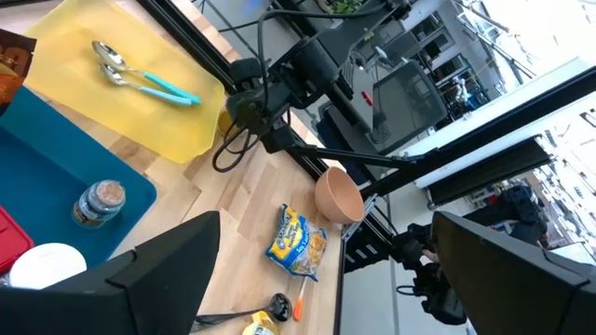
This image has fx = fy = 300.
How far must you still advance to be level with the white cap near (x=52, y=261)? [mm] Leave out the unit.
90
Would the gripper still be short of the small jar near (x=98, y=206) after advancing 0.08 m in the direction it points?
Yes.
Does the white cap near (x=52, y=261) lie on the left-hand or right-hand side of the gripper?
left
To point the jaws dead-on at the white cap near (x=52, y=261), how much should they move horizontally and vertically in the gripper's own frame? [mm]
197 left and 86 down
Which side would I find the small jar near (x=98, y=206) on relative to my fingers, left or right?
left
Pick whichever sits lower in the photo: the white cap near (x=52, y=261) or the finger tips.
The white cap near (x=52, y=261).
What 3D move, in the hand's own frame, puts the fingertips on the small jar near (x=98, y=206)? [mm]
229 left, 91 down and 193 forward
